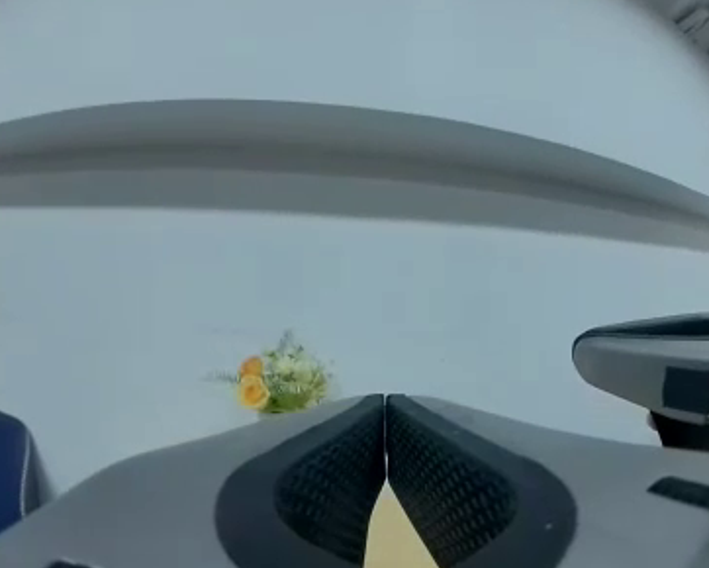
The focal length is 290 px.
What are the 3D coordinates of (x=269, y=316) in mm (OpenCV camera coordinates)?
(-177, 68, 608)

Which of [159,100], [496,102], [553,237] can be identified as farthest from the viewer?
[553,237]

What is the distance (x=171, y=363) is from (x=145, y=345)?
69mm

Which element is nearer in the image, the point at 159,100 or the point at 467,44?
the point at 159,100

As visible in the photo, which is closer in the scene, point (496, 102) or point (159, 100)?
point (159, 100)

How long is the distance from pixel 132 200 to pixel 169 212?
0.358 ft

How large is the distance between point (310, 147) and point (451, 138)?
33.1cm

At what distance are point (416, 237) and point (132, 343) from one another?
2.216 ft

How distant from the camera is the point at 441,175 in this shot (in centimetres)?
70.1

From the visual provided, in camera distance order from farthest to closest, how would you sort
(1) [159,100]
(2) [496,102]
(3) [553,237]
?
(3) [553,237]
(2) [496,102]
(1) [159,100]

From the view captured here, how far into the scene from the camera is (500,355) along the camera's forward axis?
65.5 centimetres

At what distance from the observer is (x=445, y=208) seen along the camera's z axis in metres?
0.689

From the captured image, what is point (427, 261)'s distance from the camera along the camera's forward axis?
66.5 cm

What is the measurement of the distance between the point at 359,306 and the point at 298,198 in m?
0.278

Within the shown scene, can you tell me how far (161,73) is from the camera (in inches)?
18.42

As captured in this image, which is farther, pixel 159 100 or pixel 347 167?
pixel 347 167

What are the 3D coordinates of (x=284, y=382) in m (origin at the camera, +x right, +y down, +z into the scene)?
(-0.107, 0.152, 0.444)

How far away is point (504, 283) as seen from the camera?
0.681 m

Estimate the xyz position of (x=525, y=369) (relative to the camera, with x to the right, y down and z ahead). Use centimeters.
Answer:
(42.0, 22.1, 65.7)

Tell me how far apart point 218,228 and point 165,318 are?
22.4 centimetres

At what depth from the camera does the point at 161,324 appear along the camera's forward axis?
57.7 cm

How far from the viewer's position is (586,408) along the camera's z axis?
2.143 feet

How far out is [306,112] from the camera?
1.709 ft
